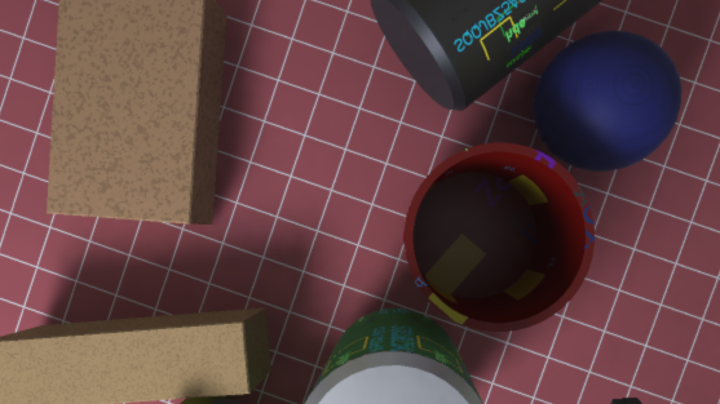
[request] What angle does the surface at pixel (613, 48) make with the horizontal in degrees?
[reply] 35°
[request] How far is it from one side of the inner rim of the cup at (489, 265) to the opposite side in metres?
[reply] 0.07 m
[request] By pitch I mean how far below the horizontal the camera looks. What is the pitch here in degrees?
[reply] 85°
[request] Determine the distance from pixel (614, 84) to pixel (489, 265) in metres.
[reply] 0.11 m
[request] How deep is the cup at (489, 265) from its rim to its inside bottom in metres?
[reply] 0.07 m
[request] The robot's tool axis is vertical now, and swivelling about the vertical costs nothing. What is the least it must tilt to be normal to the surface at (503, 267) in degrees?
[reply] 0°
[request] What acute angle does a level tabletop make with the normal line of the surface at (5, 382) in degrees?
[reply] 90°
